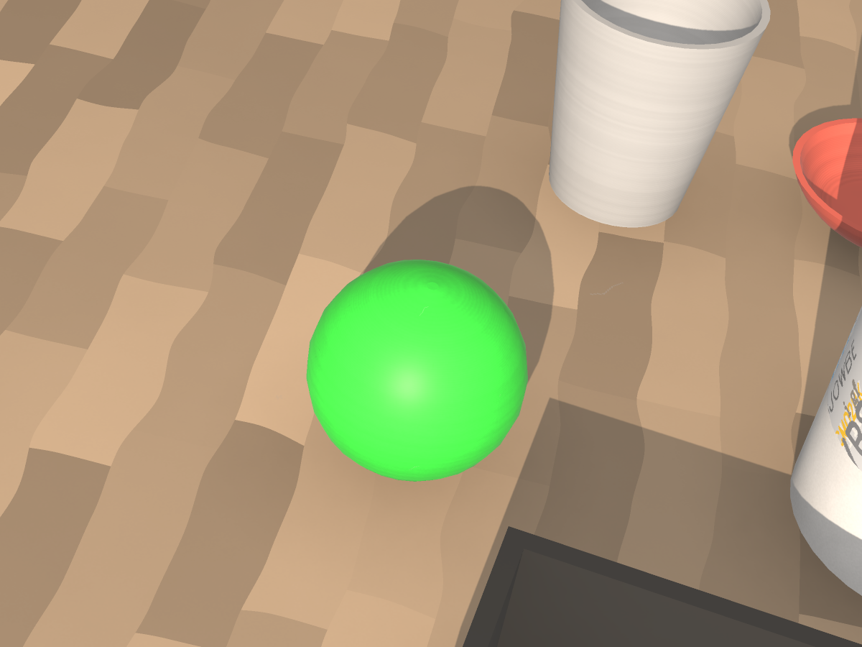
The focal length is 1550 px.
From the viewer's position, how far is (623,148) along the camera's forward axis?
0.57 metres

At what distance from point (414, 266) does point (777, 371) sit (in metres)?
0.16

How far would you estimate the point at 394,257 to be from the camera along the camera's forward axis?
562 mm

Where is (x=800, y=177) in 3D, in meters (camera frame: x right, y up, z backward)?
(0.143, 0.056, -0.599)

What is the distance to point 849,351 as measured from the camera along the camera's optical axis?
460 millimetres

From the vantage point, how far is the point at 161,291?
0.53 m

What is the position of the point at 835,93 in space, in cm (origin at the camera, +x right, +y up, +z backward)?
(18.0, 10.2, -69.1)

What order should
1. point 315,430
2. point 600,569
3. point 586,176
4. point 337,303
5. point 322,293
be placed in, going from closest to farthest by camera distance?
point 600,569, point 337,303, point 315,430, point 322,293, point 586,176

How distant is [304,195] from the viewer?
58.1 centimetres

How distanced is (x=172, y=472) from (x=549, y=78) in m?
0.28

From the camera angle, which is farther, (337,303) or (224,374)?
(224,374)

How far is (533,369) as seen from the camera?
1.728ft

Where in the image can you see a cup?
(643,99)

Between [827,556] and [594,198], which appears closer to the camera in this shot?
[827,556]

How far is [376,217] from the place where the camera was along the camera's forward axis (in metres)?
0.58

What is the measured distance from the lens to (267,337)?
1.707 ft

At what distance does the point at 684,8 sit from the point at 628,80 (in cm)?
6.7

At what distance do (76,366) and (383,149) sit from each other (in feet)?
0.56
